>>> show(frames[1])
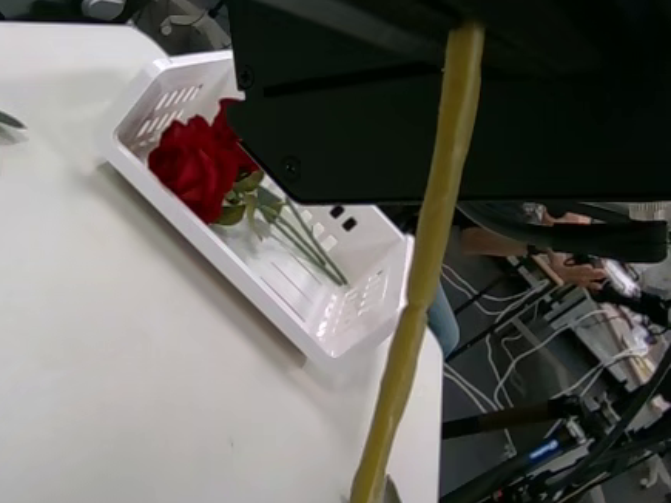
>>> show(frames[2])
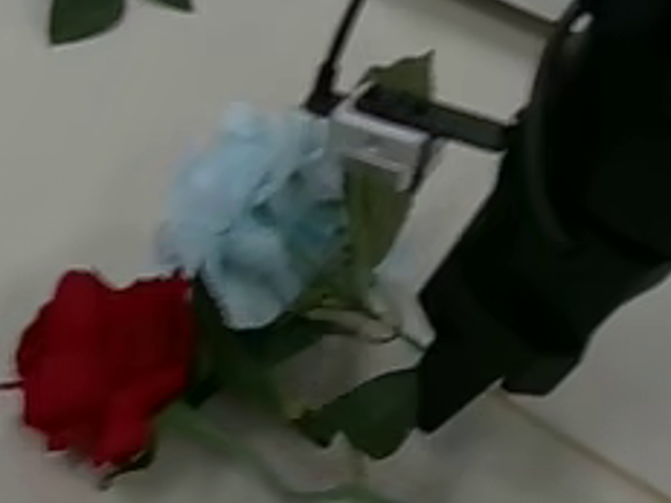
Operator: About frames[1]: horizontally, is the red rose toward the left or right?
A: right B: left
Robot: B
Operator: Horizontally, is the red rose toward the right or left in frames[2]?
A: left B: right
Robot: A
